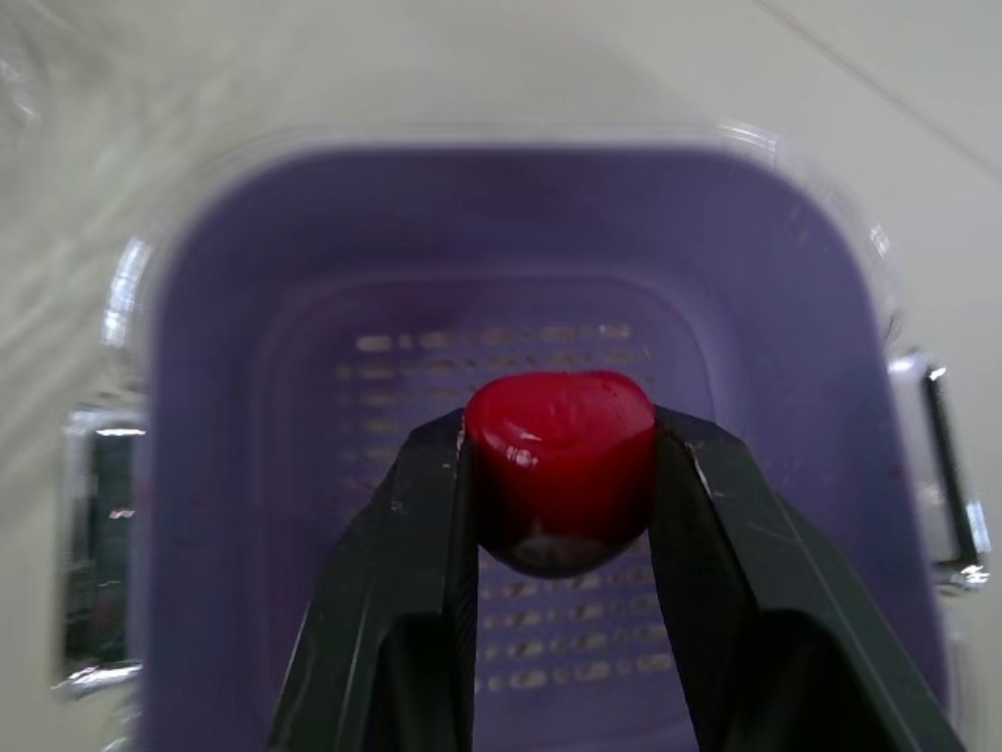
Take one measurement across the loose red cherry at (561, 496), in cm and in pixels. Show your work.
Real span ≈ 2.8 cm
Endpoints: (558, 374), (564, 577)
Apparent span = sqrt((564 - 558)^2 + (577 - 374)^2) = 203 px
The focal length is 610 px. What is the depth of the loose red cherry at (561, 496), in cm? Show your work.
Depth = focal length * real span / apparent span = 610 * 2.8 / 203 = 8.4 cm
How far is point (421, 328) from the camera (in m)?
0.182
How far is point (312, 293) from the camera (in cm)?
17.8
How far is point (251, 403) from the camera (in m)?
0.167
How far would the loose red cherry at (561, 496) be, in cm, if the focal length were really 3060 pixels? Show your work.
Depth = focal length * real span / apparent span = 3060 * 2.8 / 203 = 42.2 cm
